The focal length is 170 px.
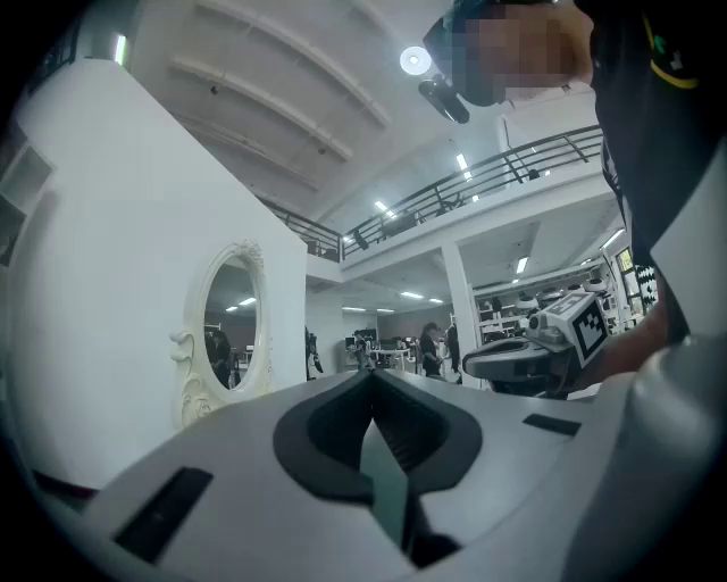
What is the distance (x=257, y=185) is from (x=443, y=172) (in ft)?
18.778

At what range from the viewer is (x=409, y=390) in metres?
0.074

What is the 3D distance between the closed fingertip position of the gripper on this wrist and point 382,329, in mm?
5497

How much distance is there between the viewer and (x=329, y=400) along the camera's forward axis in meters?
0.067

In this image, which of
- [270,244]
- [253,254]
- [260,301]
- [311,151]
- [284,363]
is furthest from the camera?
[311,151]

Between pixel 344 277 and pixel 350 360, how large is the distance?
7.142 feet

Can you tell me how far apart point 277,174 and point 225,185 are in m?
4.516

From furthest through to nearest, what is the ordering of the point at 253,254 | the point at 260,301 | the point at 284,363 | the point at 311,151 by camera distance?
the point at 311,151, the point at 284,363, the point at 260,301, the point at 253,254

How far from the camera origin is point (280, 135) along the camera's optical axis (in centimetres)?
342.6

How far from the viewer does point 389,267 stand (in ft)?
10.538

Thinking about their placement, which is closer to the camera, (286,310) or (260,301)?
(260,301)

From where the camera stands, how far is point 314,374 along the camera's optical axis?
11.174ft

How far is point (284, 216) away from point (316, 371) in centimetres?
350.5

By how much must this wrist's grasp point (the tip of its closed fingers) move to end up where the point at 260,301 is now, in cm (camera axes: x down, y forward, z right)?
(3.8, 77.2, -59.4)

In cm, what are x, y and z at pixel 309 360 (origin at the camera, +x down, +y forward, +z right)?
(159.3, 337.2, -116.5)

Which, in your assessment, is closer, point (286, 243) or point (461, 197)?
point (286, 243)

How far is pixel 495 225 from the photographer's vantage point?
1.971m

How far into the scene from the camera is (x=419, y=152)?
374.2 centimetres

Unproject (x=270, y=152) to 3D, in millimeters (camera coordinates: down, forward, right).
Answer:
(-3751, 3786, -2646)

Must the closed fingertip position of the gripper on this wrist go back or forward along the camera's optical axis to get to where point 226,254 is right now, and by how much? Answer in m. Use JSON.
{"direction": "forward", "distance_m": 0.442}

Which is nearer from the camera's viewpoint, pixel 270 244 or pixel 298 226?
pixel 270 244

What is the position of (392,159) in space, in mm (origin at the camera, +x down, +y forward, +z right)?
(-3350, 3953, 736)

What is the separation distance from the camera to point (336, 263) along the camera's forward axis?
3.831 m

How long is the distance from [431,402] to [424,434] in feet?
0.049

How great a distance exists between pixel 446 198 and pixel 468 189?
44.4cm

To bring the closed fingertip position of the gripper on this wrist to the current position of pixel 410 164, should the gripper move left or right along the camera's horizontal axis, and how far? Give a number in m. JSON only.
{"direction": "right", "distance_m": 1.237}

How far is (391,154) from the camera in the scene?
3.918 metres
